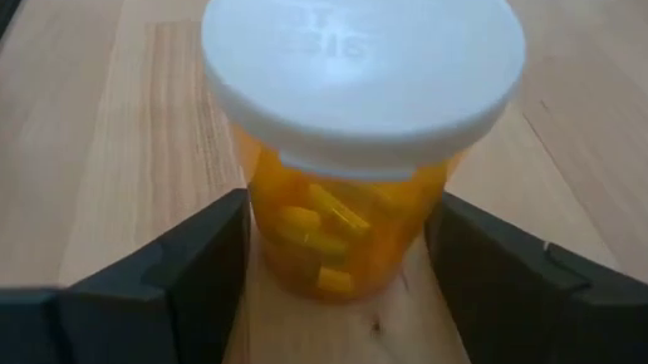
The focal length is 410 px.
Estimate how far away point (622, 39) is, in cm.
15.7
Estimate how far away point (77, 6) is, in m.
0.17
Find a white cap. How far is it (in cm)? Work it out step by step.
Position in the image: (364, 39)
Edges: (206, 60), (523, 60)
Span in pixels = 523 − 206 = 317 px
True span ≈ 4.2 cm
Distance = focal length × true span / span in pixels = 410 × 4.2 / 317 = 5.4 cm
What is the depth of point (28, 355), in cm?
3.4
